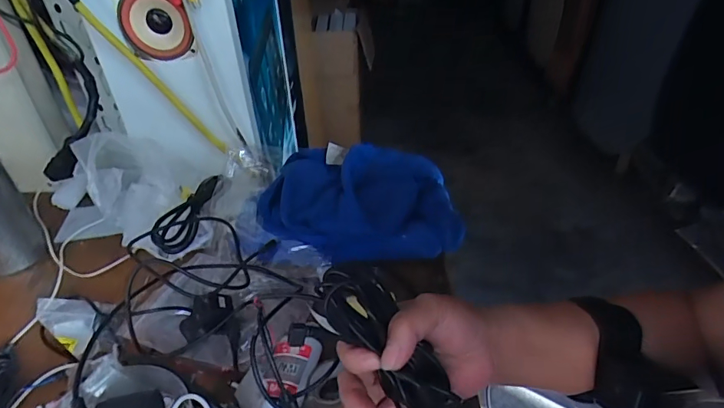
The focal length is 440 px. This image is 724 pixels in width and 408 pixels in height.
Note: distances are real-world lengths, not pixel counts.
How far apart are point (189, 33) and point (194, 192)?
18.2 centimetres

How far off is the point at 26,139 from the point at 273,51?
15.24 inches

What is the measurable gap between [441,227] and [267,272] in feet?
0.577

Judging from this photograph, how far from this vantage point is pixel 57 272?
0.469 meters

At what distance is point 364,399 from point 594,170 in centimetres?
167.9

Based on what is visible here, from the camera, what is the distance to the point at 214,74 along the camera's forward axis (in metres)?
0.498

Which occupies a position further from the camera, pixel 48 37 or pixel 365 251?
pixel 48 37

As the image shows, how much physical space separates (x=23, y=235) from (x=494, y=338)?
0.477m

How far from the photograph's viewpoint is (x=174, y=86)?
503 millimetres

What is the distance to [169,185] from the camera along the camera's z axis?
1.585ft

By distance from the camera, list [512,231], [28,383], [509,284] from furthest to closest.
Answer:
[512,231]
[509,284]
[28,383]

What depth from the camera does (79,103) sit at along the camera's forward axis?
57.8 cm

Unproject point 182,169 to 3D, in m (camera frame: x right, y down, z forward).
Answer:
(-0.211, -0.040, 0.522)

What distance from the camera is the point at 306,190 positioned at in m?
0.443

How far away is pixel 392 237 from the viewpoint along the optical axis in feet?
1.414

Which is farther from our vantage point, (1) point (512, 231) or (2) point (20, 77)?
(1) point (512, 231)

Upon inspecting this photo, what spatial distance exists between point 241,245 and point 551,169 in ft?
5.108

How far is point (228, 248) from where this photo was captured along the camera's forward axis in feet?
1.457

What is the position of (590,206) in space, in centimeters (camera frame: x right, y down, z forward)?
(80.6, 0.9, 156.8)

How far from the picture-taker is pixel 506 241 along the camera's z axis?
1.482 meters

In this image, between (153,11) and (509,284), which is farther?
(509,284)

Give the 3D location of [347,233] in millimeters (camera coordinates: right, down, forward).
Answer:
(-14, 28, 426)

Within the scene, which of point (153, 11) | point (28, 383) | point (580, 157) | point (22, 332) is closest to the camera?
point (28, 383)
